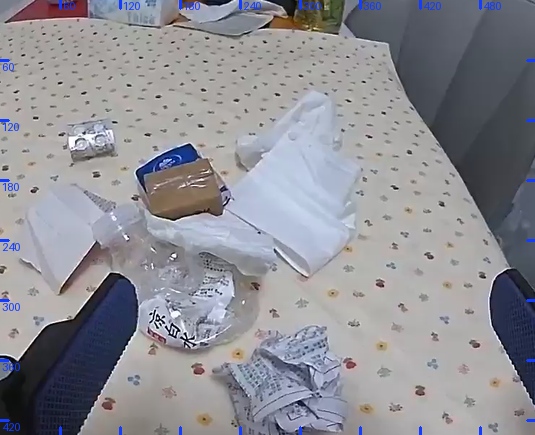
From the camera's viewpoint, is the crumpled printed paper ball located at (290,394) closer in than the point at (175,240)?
Yes.
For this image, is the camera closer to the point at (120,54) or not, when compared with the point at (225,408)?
No.
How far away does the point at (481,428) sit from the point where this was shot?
Approximately 22.2 centimeters.
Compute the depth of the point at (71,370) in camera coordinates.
Approximately 7.7 centimeters.
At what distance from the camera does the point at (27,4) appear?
Approximately 72.0 centimeters.
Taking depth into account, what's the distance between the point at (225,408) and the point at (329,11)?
Approximately 67.9 centimeters.
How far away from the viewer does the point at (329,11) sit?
Approximately 70.8 centimeters.
